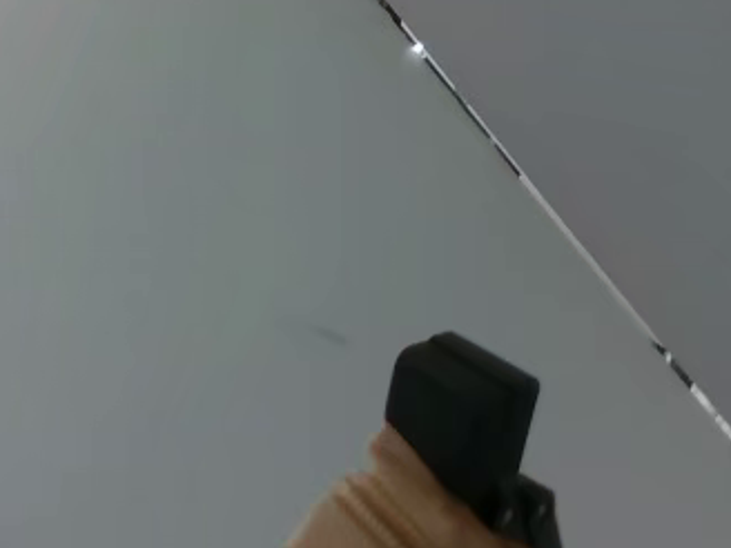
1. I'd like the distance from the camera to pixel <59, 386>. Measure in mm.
766 mm
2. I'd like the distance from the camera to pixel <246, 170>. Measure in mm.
815 mm
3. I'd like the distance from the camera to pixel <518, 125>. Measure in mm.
822 mm
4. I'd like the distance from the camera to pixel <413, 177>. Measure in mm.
827 mm
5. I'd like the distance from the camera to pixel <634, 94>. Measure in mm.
757 mm
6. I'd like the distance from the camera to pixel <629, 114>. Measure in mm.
765 mm
